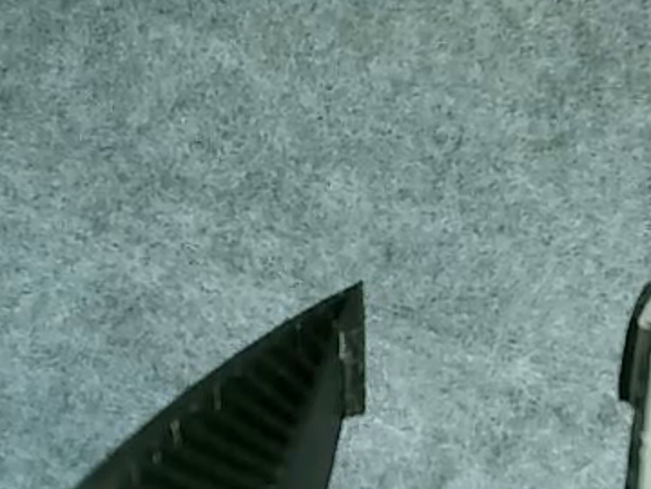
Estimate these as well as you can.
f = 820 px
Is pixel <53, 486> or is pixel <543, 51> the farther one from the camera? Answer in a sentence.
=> Between pixel <543, 51> and pixel <53, 486>, the one that lies farther from the camera is pixel <53, 486>.
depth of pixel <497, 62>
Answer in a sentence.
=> The z-distance from the camera to pixel <497, 62> is 19.6 centimetres.
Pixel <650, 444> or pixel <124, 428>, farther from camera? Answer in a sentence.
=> Of pixel <650, 444> and pixel <124, 428>, the more distant from the viewpoint is pixel <124, 428>.
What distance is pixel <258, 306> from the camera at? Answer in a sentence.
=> The range from the camera to pixel <258, 306> is 21.6 centimetres.
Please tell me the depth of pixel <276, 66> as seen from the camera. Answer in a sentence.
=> Measured from the camera, pixel <276, 66> is 20.4 centimetres away.
